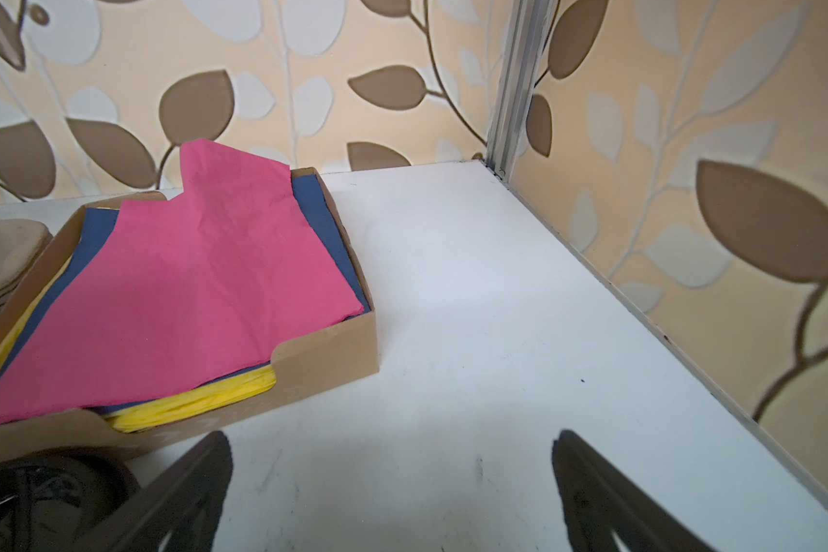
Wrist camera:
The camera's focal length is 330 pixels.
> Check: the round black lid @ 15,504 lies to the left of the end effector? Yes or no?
yes
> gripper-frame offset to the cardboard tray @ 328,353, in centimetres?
left by 4 centimetres, down by 4 centimetres, forward by 9 centimetres
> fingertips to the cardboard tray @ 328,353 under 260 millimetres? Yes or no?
yes
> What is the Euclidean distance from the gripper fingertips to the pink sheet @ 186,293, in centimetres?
roughly 19 centimetres
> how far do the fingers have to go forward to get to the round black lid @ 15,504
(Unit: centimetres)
roughly 2 centimetres
